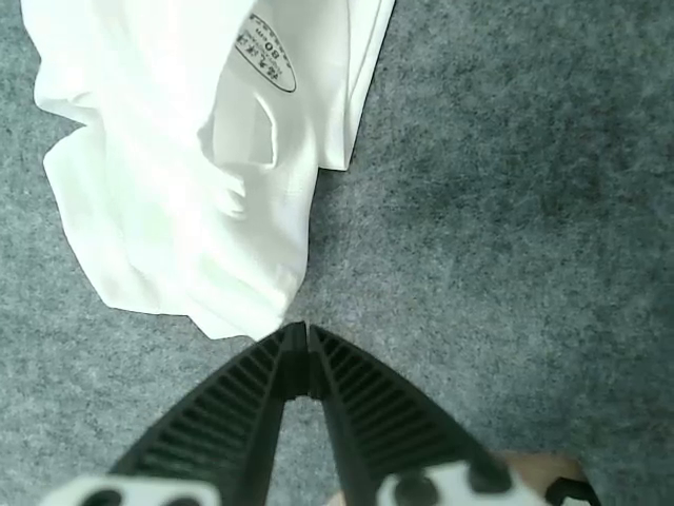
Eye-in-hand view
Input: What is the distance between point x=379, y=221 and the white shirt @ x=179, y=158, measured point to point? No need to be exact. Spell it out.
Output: Nine centimetres.
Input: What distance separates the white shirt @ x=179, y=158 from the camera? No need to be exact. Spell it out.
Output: Fourteen centimetres.
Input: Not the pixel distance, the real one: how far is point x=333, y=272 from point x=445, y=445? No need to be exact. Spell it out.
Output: Thirteen centimetres.
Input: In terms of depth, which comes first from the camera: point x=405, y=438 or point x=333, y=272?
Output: Point x=405, y=438.
